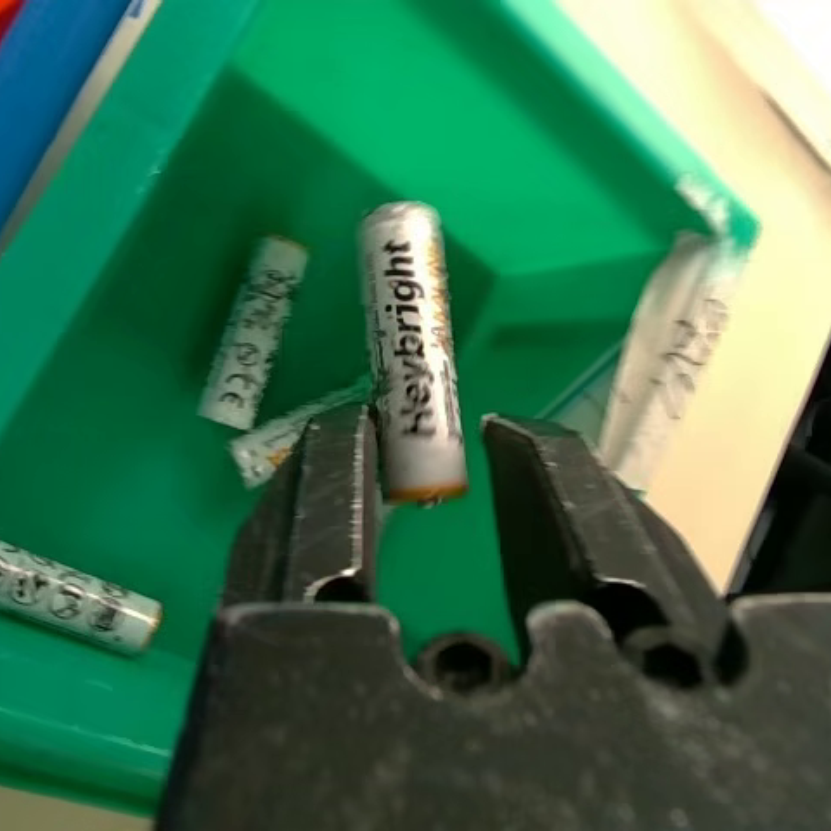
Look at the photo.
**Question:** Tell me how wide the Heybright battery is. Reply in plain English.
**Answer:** To grasp the Heybright battery, the gripper must open about 14 mm.

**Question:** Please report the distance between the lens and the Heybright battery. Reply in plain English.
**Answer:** The distance from the camera to the Heybright battery is 110 mm.

